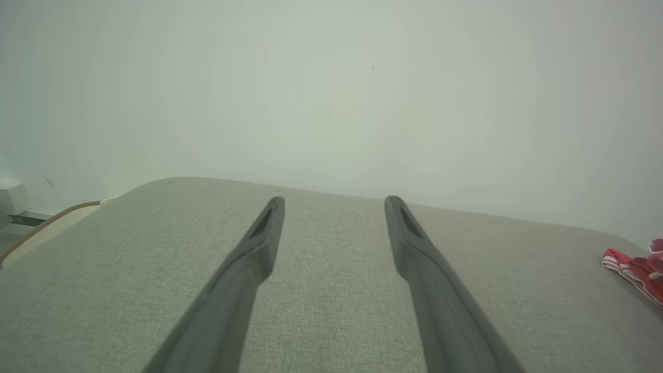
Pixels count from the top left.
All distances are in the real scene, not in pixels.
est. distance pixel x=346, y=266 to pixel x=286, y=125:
17.1 inches.
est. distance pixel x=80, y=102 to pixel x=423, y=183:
36.1 inches.
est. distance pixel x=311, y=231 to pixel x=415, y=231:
10.9 inches.
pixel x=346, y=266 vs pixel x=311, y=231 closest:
Pixel x=346, y=266.
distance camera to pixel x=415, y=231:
3.4 inches.
